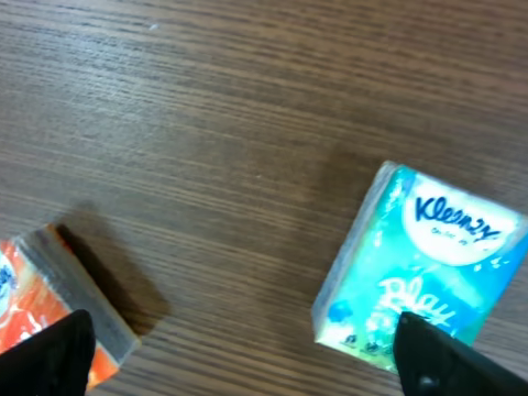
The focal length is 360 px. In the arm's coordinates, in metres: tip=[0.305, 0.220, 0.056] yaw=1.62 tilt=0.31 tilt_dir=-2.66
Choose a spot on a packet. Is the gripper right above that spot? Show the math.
Packet: pixel (29, 285)
Spot straight below the gripper: (264, 252)
Error right in the image ~ -0.097 m
Error up in the image ~ -0.011 m
Image right, in the arm's axes = (cos(yaw), sin(yaw)) = (cos(1.62), sin(1.62)) = (-0.049, 0.999)
Image up, in the arm's axes = (-sin(yaw), cos(yaw)) = (-0.999, -0.049)
Move = error right * image right + error up * image up = -0.097 * (-0.049, 0.999) + (-0.011) * (-0.999, -0.049) = (0.016, -0.096) m
Target = tip + move = (0.305, 0.220) + (0.016, -0.096) = (0.321, 0.124) m
Distance to move = sqrt(0.016**2 + (-0.096)**2) = 0.097 m
Lined up (within 0.02 m)? 0.097 >= 0.02, so no
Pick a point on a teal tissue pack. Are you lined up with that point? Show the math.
Teal tissue pack: pixel (437, 245)
Spot straight below the gripper: (264, 252)
Error right in the image ~ 0.062 m
Error up in the image ~ 0.015 m
Image right, in the arm's axes = (cos(yaw), sin(yaw)) = (cos(1.62), sin(1.62)) = (-0.049, 0.999)
Image up, in the arm's axes = (-sin(yaw), cos(yaw)) = (-0.999, -0.049)
Move = error right * image right + error up * image up = 0.062 * (-0.049, 0.999) + 0.015 * (-0.999, -0.049) = (-0.018, 0.061) m
Target = tip + move = (0.305, 0.220) + (-0.018, 0.061) = (0.287, 0.281) m
Distance to move = sqrt((-0.018)**2 + 0.061**2) = 0.064 m
Lined up (within 0.02 m)? 0.064 >= 0.02, so no
